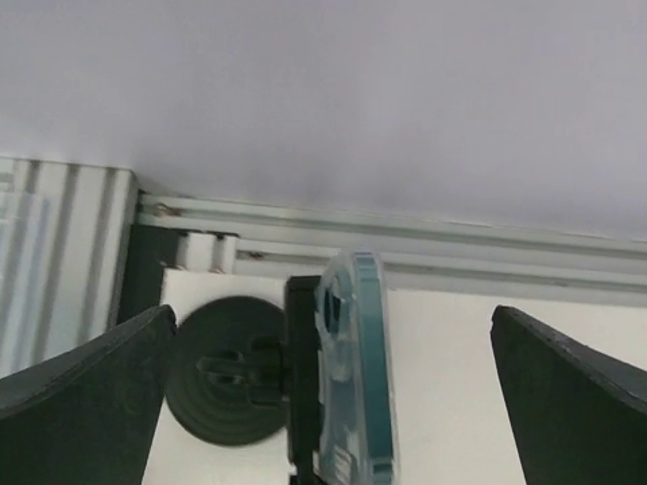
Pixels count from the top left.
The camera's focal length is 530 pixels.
Q: the depth at the rail at column 511, row 256? No need to be exact.
A: Approximately 485mm
Q: State the lateral offset of the rail at column 511, row 256 with respect to the gripper tips. No need to be exact.
A: 160mm right
